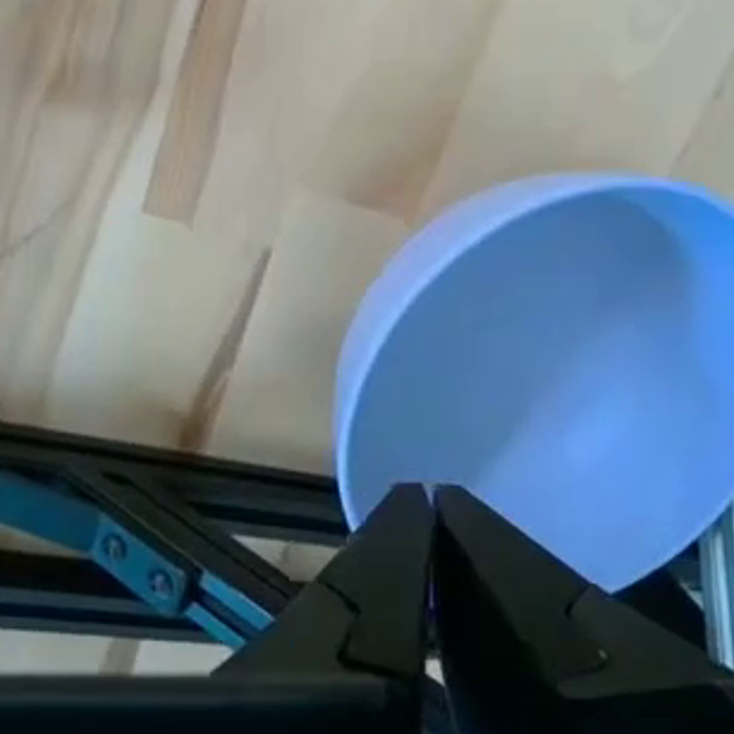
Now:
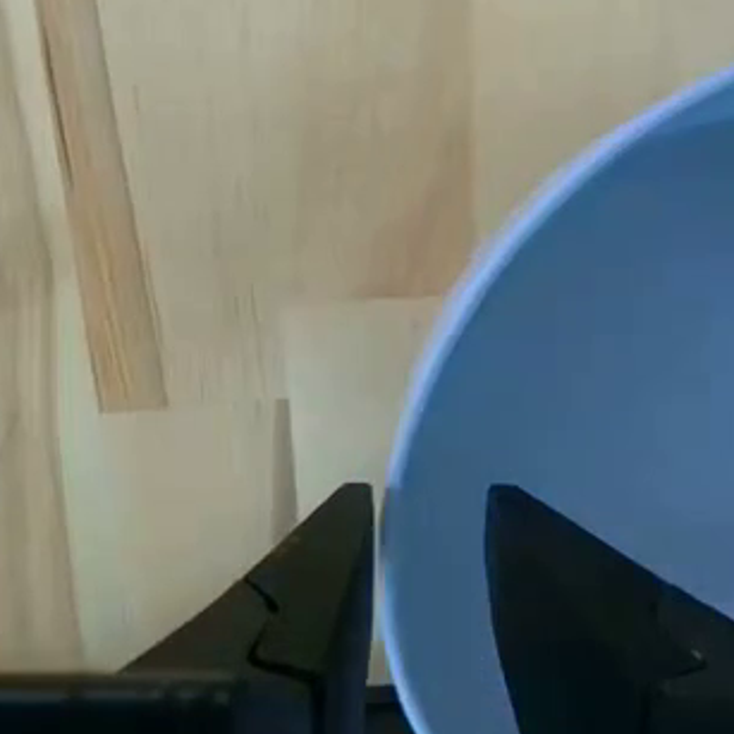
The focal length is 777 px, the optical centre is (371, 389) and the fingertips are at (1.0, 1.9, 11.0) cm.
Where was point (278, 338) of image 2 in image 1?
[283, 207]
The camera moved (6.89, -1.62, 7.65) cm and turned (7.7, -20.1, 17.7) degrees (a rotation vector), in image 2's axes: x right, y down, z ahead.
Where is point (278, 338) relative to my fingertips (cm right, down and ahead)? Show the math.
Same point in image 1: (283, 207)
Lens distortion: small
Without the rotation = (283, 207) rotated by (-7.7, 20.1, -17.7) degrees = (519, 305)
Disparity in x = 519 - 278 = 241 px
Pixels from centre = 519 - 371 = 148 px
Depth = (focal length * move right - pixels from centre * move ahead) / disparity = (777 * 6.89 - 148 * 7.65) / 241 = (5353.53 - 1132.2) / 241 = 4221.33 / 241 = 17.5 cm
Right of the camera = (x - centre x) * depth / focal length = (278 - 371) * 17.5 / 777 = -2.1 cm
Down from the camera = (y - centre y) * depth / focal length = (338 - 389) * 17.5 / 777 = -1.1 cm
Offset = (right, down, depth) - fingertips = (-2.1, -1.1, 17.5) - (1.0, 1.9, 11.0) = (-3.1, -3.0, 6.5) cm
Between the fingers? no
